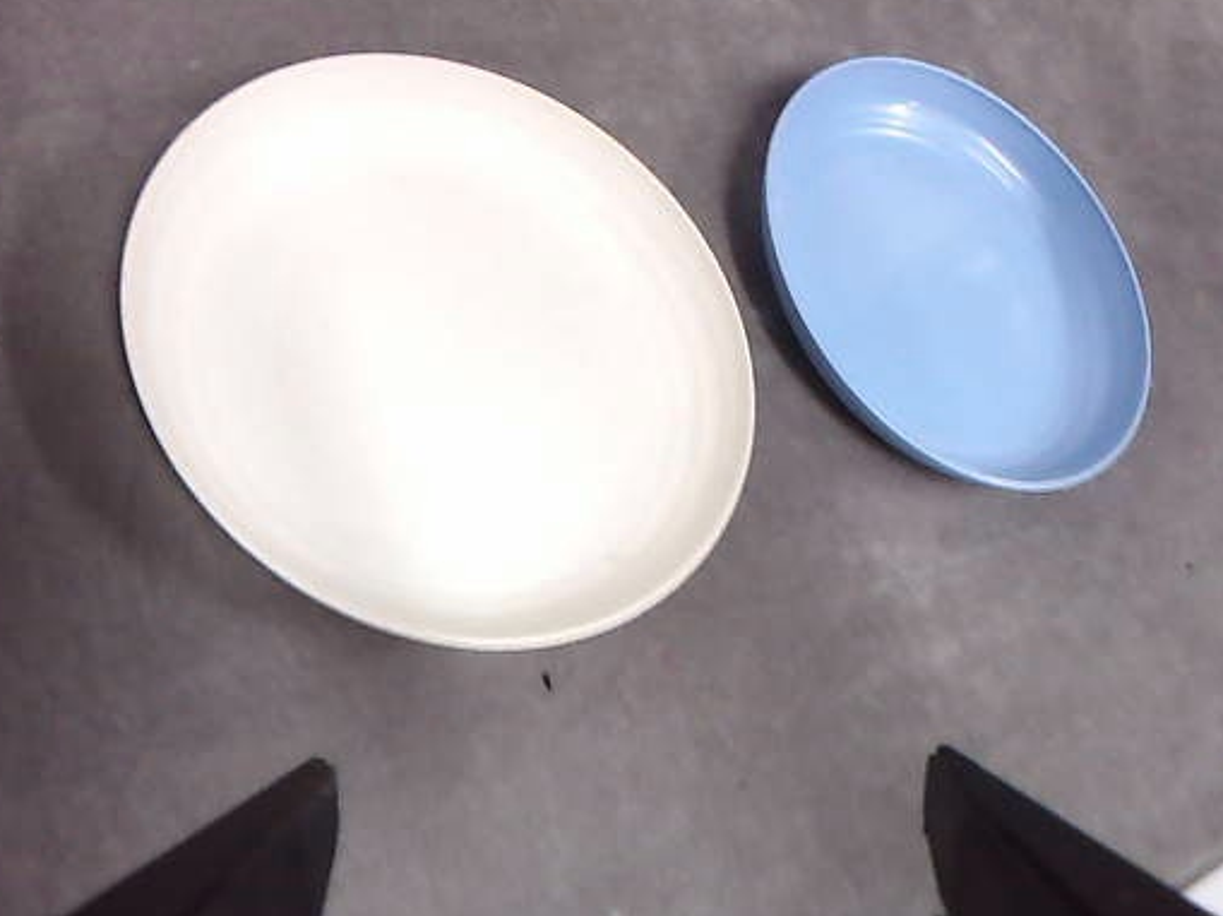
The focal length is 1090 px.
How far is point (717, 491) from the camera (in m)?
0.375
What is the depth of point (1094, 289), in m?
0.505
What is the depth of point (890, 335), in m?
0.451
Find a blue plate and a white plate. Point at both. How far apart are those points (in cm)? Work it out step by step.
Blue plate: pixel (950, 268), depth ≈ 48.3 cm
White plate: pixel (438, 354), depth ≈ 36.0 cm
Difference across the image ≈ 21.2 cm
Depth difference = 48.3 − 36.0 = 12.3 cm
Straight-line distance = √(difference across the image² + depth difference²) = √(21.2² + 12.3²) = 24.5 cm
